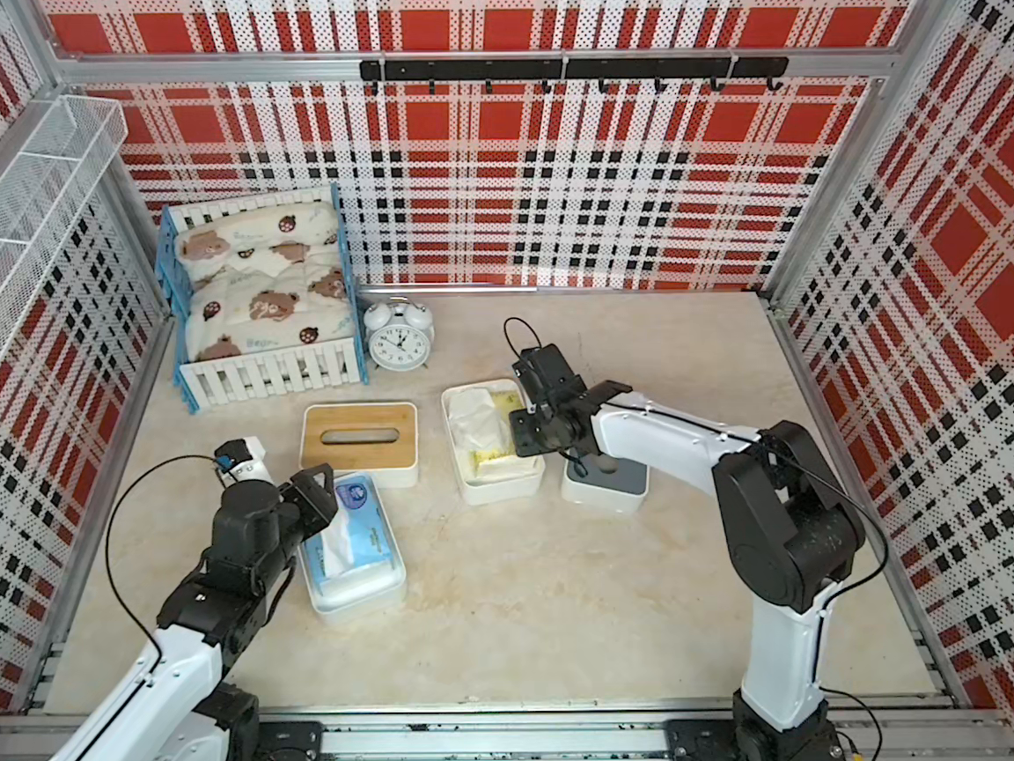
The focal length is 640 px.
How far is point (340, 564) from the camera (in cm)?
82.4
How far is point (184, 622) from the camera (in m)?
0.585
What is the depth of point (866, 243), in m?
1.028
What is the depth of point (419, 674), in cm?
81.7
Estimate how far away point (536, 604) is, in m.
0.866
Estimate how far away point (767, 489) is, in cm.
52.0
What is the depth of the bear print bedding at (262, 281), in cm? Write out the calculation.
Endpoints: (251, 213), (274, 349)
Actual span: about 24.0 cm
Span in the image = sqrt((274 - 251)^2 + (349 - 213)^2) = 138 px
Depth = focal length * actual span / span in the image = 640 * 24.0 / 138 = 111.3 cm
